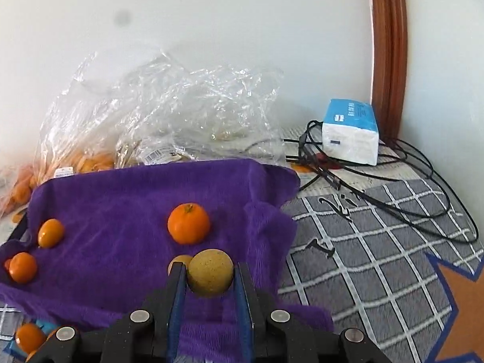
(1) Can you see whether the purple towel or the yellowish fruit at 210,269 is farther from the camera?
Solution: The purple towel.
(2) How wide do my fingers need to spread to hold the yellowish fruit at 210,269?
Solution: ~2.1 cm.
